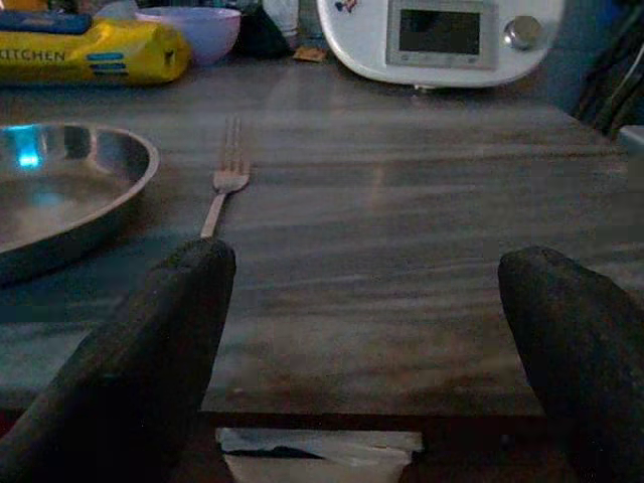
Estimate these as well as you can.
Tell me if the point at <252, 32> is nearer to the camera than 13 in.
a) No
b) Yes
a)
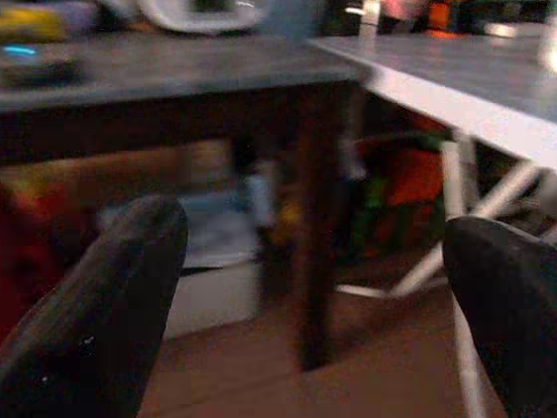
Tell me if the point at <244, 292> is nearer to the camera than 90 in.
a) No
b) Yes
b)
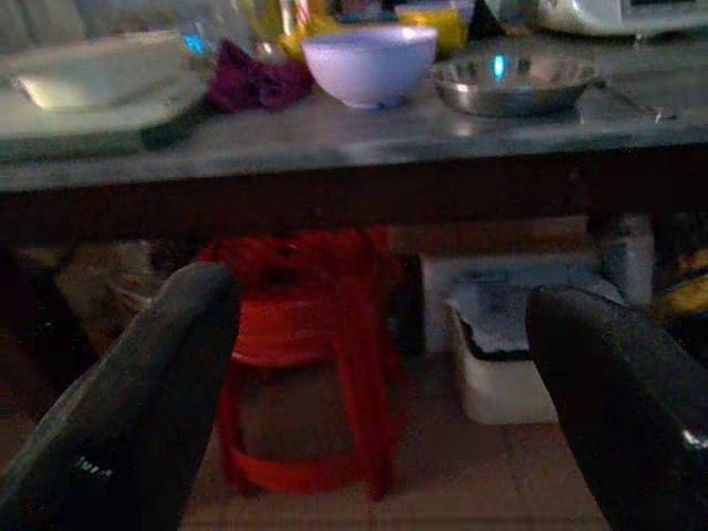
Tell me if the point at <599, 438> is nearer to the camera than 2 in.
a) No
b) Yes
a)
